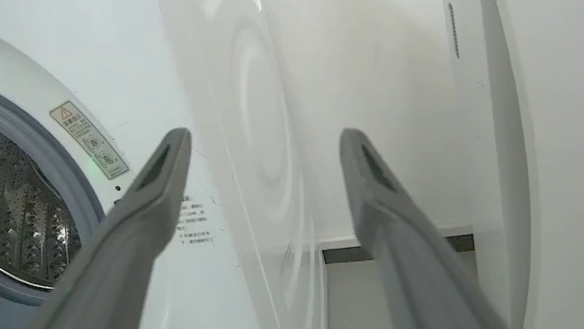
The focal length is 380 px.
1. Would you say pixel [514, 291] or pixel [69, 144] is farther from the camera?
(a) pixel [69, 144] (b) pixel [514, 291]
b
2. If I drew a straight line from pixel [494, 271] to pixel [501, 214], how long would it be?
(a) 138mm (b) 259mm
a
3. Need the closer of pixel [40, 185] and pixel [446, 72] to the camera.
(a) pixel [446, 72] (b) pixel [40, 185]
b
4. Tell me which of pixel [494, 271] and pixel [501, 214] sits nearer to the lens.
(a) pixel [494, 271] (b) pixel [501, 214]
b
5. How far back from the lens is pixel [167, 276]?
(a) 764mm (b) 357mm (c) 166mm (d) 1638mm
b
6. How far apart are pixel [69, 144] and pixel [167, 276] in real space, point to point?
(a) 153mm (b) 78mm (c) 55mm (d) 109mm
a
